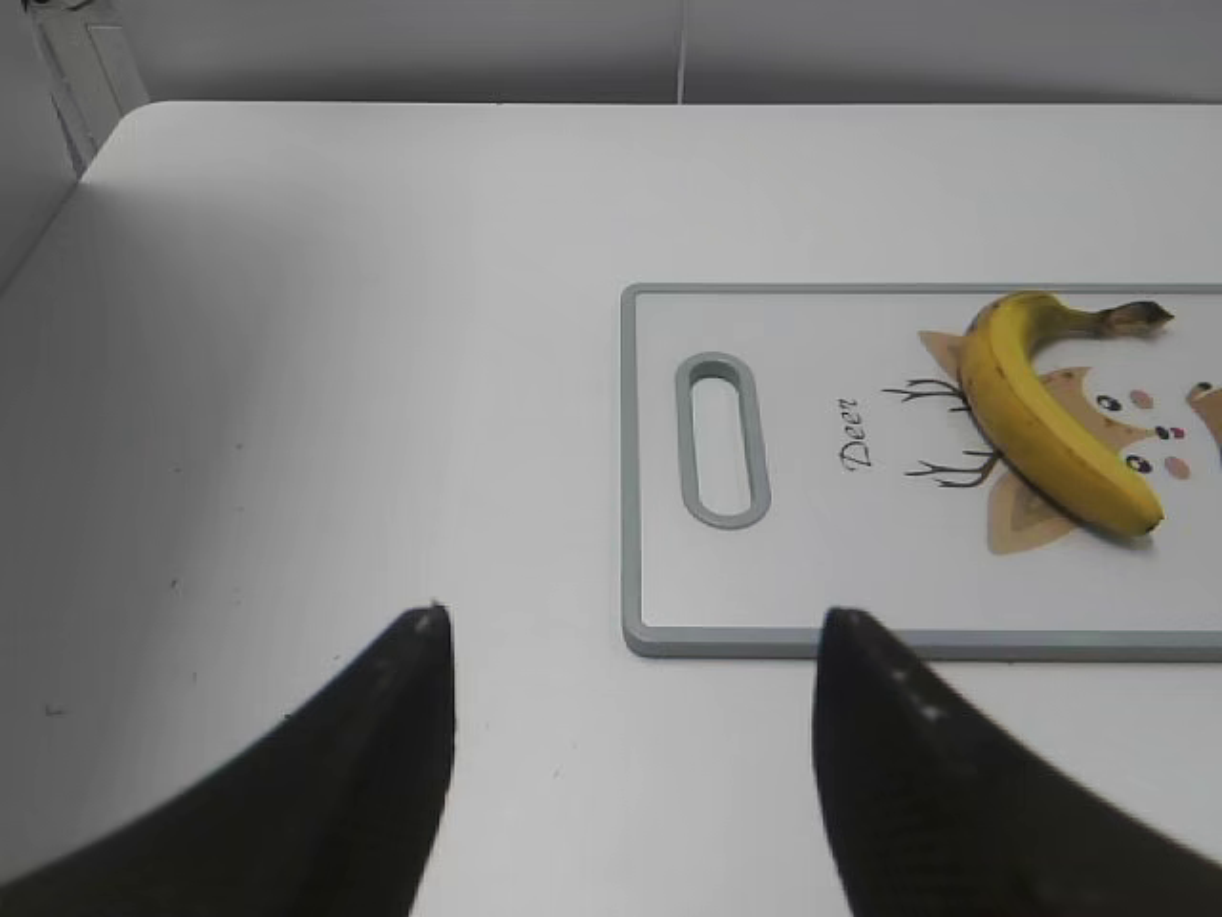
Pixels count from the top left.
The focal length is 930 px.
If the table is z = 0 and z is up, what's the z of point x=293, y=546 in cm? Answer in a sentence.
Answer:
Its height is 0.0cm.
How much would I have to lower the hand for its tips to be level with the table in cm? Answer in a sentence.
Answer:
The tips are 24.0cm up.
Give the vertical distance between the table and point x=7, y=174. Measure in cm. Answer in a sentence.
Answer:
Its height is 4.6cm.
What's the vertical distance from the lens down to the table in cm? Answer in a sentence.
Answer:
The camera is at 35.1cm.
